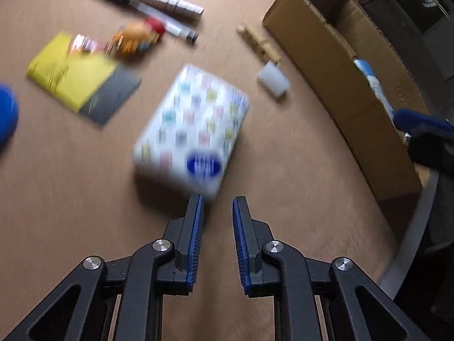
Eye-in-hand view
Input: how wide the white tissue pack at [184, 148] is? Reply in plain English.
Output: Close to 5.3 cm.
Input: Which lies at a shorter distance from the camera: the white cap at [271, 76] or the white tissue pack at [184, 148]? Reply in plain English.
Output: The white tissue pack is nearer.
